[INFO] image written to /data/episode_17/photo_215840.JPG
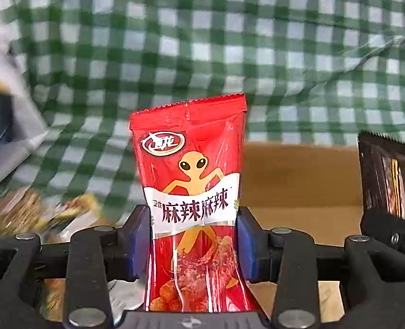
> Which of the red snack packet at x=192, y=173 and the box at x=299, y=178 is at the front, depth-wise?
the red snack packet
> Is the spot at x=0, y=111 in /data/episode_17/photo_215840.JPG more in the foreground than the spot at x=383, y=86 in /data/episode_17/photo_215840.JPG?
yep
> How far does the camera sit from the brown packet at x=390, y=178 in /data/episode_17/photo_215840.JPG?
18.5 centimeters
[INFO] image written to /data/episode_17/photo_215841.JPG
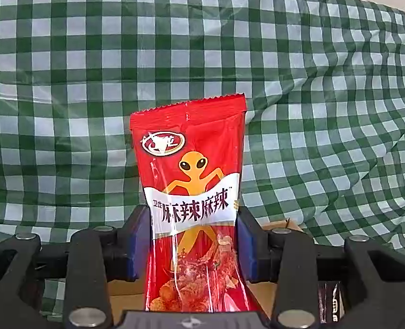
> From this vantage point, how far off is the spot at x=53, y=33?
53.4 centimeters
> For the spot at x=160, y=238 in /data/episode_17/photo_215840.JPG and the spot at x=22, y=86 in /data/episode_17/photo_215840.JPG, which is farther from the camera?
the spot at x=22, y=86 in /data/episode_17/photo_215840.JPG
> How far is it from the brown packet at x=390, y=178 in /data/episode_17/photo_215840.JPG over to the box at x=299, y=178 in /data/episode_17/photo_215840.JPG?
27.7 centimeters
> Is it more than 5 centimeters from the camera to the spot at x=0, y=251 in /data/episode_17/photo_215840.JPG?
yep
